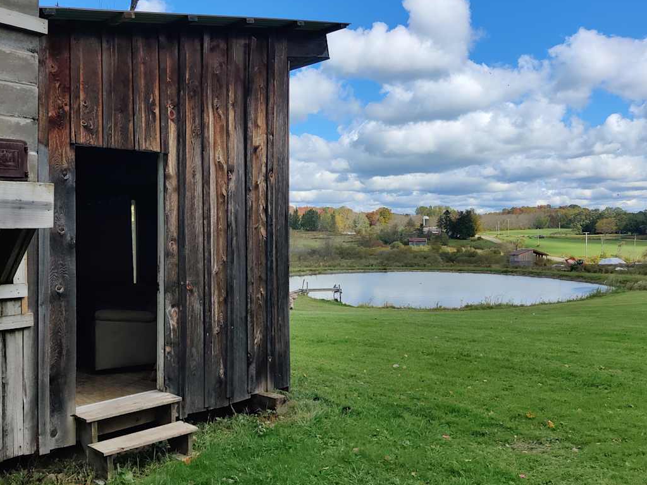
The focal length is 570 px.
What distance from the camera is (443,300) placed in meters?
24.5

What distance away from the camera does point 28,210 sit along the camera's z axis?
3269 mm

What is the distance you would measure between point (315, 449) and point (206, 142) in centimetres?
271

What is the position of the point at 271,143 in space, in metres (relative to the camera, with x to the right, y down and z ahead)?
(-0.51, -0.96, 5.46)

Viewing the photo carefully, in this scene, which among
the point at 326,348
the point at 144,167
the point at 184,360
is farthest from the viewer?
the point at 326,348

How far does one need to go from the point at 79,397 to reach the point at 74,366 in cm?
80

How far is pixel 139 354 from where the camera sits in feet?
20.8

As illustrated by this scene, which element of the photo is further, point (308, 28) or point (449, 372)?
point (449, 372)

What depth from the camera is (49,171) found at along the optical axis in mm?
3884

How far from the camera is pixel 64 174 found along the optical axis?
3.97 m

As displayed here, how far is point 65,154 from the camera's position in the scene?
398cm

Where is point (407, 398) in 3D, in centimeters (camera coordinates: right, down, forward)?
(91, 169, 630)

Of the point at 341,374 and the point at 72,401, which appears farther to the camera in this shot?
the point at 341,374

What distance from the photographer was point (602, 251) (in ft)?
165

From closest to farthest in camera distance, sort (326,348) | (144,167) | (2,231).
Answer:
(2,231), (144,167), (326,348)

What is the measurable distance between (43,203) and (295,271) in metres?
39.4

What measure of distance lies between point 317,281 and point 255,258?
3047 cm

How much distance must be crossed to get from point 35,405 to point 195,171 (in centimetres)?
217

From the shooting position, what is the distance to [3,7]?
3423 millimetres

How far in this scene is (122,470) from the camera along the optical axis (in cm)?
398

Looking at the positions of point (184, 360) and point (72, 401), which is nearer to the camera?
point (72, 401)

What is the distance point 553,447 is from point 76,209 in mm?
6703

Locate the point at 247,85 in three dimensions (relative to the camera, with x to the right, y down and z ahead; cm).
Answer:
(-71, -146, 523)
